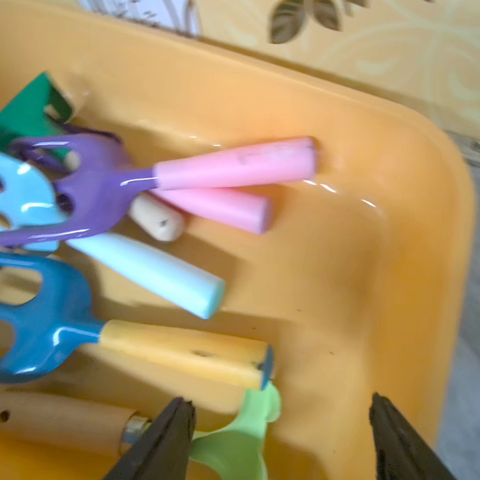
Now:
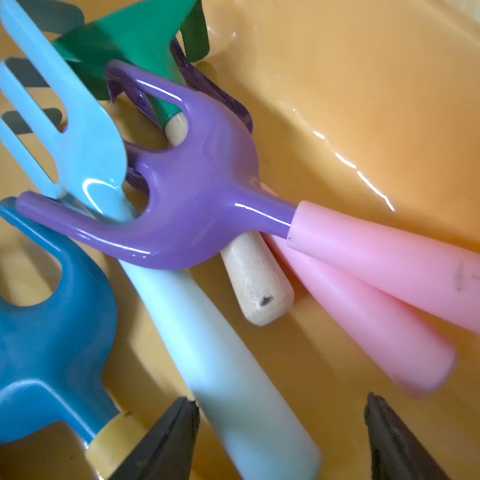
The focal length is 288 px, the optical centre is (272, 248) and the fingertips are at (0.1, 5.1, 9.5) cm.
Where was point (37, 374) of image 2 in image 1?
[56, 325]
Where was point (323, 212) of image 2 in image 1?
[165, 160]
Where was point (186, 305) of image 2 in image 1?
[122, 247]
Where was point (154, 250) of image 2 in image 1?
[89, 226]
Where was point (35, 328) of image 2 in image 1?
[41, 304]
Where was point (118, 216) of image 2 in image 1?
[59, 220]
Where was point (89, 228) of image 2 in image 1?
[45, 231]
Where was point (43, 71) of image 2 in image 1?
out of view
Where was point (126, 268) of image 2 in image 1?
[77, 245]
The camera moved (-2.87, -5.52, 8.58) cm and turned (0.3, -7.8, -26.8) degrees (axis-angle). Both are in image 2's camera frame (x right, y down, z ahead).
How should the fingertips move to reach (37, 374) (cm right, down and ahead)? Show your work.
Same point in image 1: (56, 325)
Lens distortion: small
Corrected for the turn = (56, 325) rotated by (-0.3, 7.8, 26.8) degrees = (100, 232)
Disparity in y = 232 − 374 = -142 px
Pixels from centre = 232 − 248 = -16 px
Depth = (focal length × move down − pixels from centre × move ahead) / disparity = (288 × (-5.52) − (-16) × 8.58) / (-142) = (-1589.76 − (-137.28)) / (-142) = -1452.48 / (-142) = 10.2 cm
Right of the camera ≈ -8.4 cm
Down from the camera ≈ 4.2 cm
From the fingertips = (right, down, depth) − fingertips = (-8.4, 4.2, 10.2) − (0.1, 5.1, 9.5) = (-8.5, -0.9, 0.7) cm
If I closed now, would that point be between the fingertips? no
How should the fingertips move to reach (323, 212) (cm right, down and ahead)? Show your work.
Same point in image 1: (165, 160)
Lens distortion: small, but non-square pixels can throw off triangulation
Depth ≈ 10.2 cm
Right of the camera = (x − centre x) × depth / focal length = (323 − 272) × 10.2 / 288 = 1.8 cm
Down from the camera = (y − centre y) × depth / focal length = (212 − 248) × 10.2 / 288 = -1.3 cm
From the fingertips = (right, down, depth) − fingertips = (1.8, -1.3, 10.2) − (0.1, 5.1, 9.5) = (1.7, -6.4, 0.7) cm
If I closed now, would that point be between the fingertips? no
